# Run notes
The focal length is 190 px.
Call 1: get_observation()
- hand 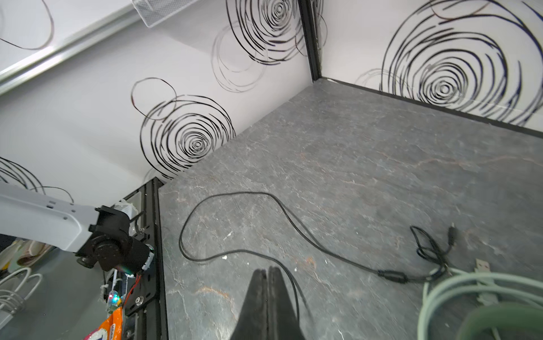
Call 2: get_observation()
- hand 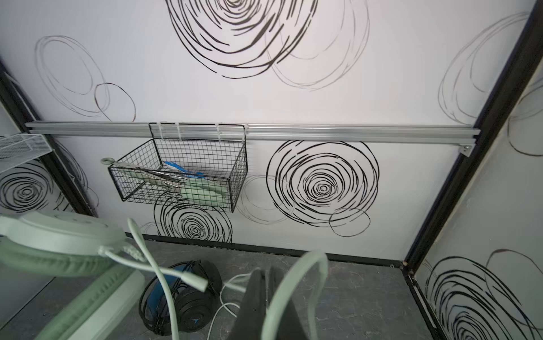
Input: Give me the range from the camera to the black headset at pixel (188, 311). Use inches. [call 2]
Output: 17.5
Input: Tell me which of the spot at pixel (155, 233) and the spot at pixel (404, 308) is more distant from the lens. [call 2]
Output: spot at pixel (155, 233)
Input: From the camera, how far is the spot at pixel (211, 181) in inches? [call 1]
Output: 22.3
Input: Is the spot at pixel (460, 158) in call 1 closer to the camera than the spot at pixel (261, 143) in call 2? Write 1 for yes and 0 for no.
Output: 1
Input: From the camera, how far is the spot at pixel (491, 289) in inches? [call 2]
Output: 15.6
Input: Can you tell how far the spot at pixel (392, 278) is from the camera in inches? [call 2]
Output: 22.8
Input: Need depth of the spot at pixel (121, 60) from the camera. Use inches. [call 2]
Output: 18.5
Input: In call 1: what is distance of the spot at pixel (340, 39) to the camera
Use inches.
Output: 24.9
